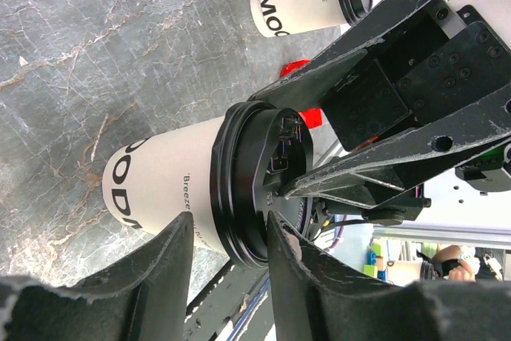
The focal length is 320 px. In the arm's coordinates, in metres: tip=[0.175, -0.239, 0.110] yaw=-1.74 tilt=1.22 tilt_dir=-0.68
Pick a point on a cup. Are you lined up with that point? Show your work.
Cup: at (210, 170)
Where the gripper would land if lowered straight down: (228, 218)
Gap right in the picture ≈ -0.012 m
Gap up in the picture ≈ 0.021 m
Picture right, in the arm's axes = (cos(yaw), sin(yaw)) = (cos(-1.74), sin(-1.74)) = (-0.168, -0.986)
Picture up, in the arm's axes = (-sin(yaw), cos(yaw)) = (0.986, -0.168)
Move = gap right × picture right + gap up × picture up = -0.012 × (-0.168, -0.986) + 0.021 × (0.986, -0.168) = (0.023, 0.008) m
Target = tip + move = (0.175, -0.239) + (0.023, 0.008) = (0.198, -0.231) m
Distance to move = √(0.023² + 0.008²) = 0.024 m
Lined up (within 0.02 m)? 0.024 ≥ 0.02, so no
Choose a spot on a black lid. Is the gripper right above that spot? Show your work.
Black lid: at (263, 144)
Where the gripper would land if lowered straight down: (228, 218)
Gap right in the picture ≈ 0.001 m
Gap up in the picture ≈ 0.033 m
Picture right, in the arm's axes = (cos(yaw), sin(yaw)) = (cos(-1.74), sin(-1.74)) = (-0.168, -0.986)
Picture up, in the arm's axes = (-sin(yaw), cos(yaw)) = (0.986, -0.168)
Move = gap right × picture right + gap up × picture up = 0.001 × (-0.168, -0.986) + 0.033 × (0.986, -0.168) = (0.032, -0.007) m
Target = tip + move = (0.175, -0.239) + (0.032, -0.007) = (0.207, -0.246) m
Distance to move = √(0.032² + (-0.007)²) = 0.033 m
Lined up (within 0.02 m)? 0.033 ≥ 0.02, so no
